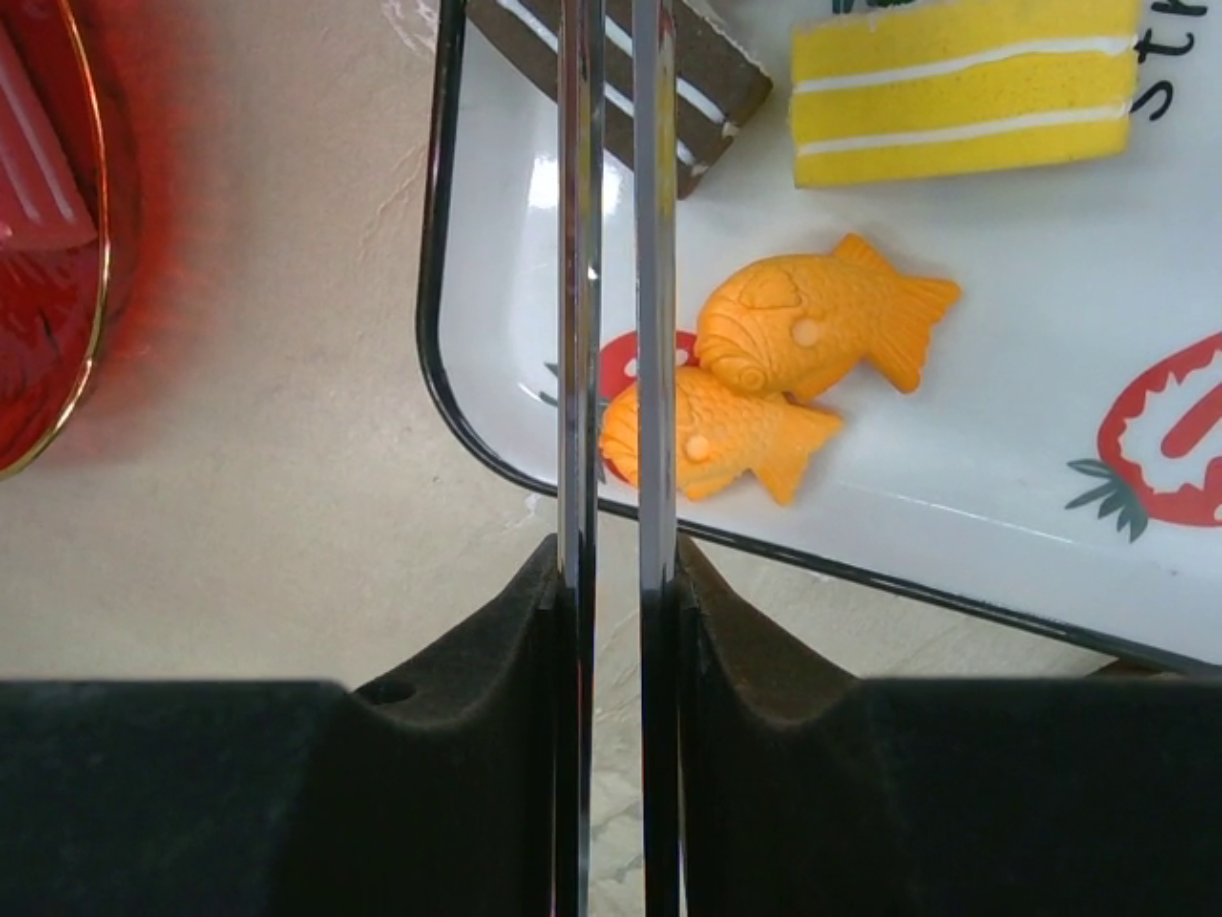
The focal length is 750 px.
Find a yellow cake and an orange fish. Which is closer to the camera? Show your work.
Yellow cake: pixel (930, 86), depth ≈ 15.0 cm
Orange fish: pixel (791, 323), depth ≈ 17.8 cm
Depths: 15.0 < 17.8
Closer to the camera: yellow cake
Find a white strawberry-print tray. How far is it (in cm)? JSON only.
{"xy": [1037, 491], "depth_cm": 19.5}
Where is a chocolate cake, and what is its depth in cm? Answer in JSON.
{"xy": [722, 86], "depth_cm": 16.0}
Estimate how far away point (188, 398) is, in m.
0.263
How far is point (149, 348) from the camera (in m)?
0.260
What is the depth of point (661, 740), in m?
0.099
